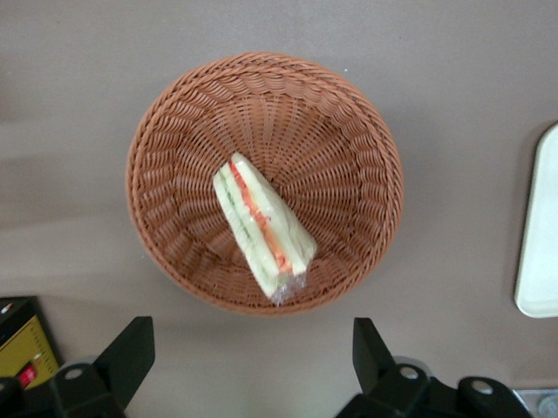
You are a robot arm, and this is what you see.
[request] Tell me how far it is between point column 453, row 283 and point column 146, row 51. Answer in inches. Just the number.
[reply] 18
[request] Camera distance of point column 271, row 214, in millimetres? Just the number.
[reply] 330
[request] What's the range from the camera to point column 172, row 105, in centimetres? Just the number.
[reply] 33
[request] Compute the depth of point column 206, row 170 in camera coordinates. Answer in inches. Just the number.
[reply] 15
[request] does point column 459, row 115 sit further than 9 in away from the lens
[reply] Yes.
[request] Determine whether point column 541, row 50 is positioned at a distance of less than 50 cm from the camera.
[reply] Yes.
